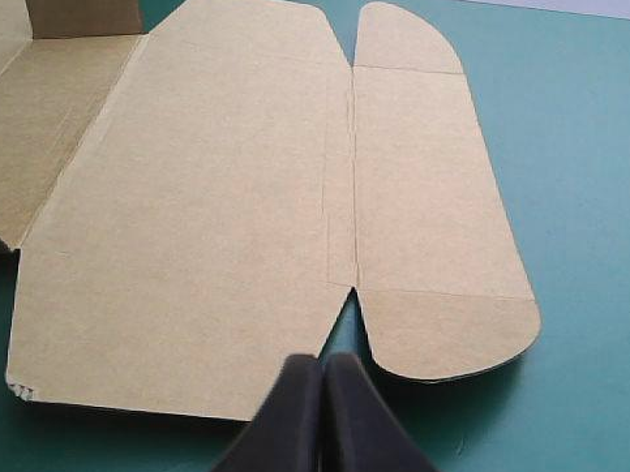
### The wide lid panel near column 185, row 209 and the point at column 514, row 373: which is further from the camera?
wide lid panel near column 185, row 209

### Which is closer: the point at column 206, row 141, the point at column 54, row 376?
point at column 54, row 376

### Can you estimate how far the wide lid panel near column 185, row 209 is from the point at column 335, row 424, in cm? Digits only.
32.8

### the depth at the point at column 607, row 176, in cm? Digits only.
46.3

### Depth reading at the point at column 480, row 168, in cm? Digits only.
45.9

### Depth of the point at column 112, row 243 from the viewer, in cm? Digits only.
37.4

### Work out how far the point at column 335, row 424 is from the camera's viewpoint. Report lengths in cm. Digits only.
9.3

